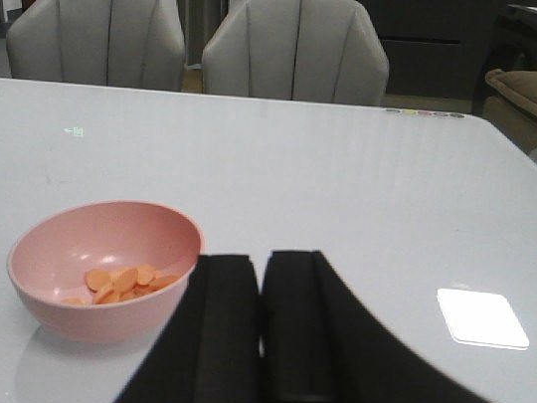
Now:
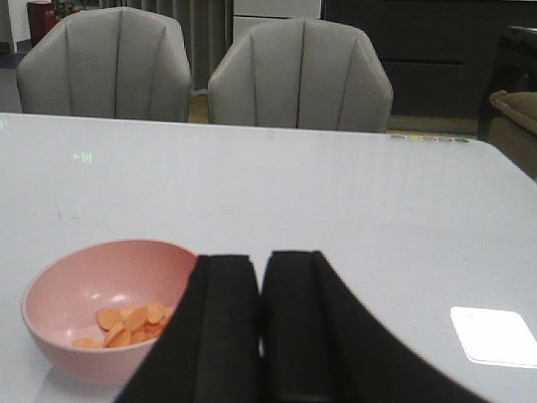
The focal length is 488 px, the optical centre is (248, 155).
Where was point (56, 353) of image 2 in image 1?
[43, 310]
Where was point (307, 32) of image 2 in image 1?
[304, 3]
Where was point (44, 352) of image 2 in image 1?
[30, 310]
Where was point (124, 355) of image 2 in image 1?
[113, 313]
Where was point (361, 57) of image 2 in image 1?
[358, 30]
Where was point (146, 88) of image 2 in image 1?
[139, 57]
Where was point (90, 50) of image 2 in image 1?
[82, 16]
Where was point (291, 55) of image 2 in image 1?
[288, 26]
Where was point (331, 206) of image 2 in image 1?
[324, 176]
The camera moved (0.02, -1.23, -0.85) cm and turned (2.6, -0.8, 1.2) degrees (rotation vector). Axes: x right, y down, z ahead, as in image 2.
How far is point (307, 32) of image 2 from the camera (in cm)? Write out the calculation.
Same point in image 1: (304, 3)
Lens distortion: small
Without the rotation = (304, 3) rotated by (-2.6, 0.8, -1.2) degrees = (307, 26)
Shift in y = 26 − 32 = -6 px, too small to triangulate
Estimated depth ≈ 134.2 cm
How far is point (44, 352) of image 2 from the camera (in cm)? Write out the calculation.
Same point in image 1: (30, 310)
Lens distortion: small
Without the rotation = (30, 310) rotated by (-2.6, 0.8, -1.2) degrees = (38, 338)
Shift in y = 338 − 352 = -14 px
Pixels from centre = 338 − 155 = 183 px
Depth = (focal length × move down − pixels from centre × move ahead) / shift = (488 × (-1.23) − 183 × (-0.85)) / (-14) = (-600.24 − (-155.55)) / (-14) = -444.69 / (-14) = 31.8 cm
